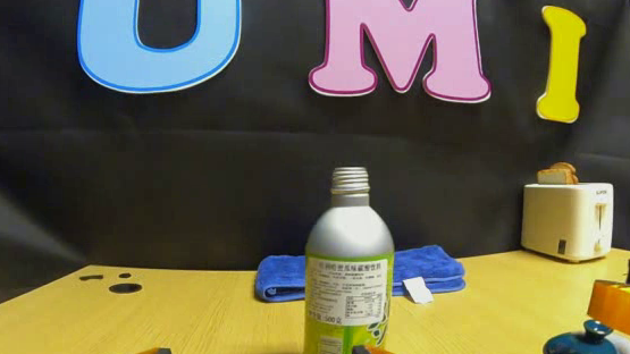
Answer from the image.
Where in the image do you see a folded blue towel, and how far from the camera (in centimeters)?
(x=422, y=268), 55.5 cm
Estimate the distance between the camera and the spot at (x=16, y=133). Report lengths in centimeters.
49.5 cm
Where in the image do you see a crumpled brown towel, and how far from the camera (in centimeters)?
I can't find the crumpled brown towel in this picture.
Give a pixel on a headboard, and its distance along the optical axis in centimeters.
I can't tell, because I don't see any headboard.
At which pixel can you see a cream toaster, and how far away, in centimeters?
(x=567, y=220), 60.6 cm
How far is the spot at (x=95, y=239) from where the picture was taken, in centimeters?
56.4 cm
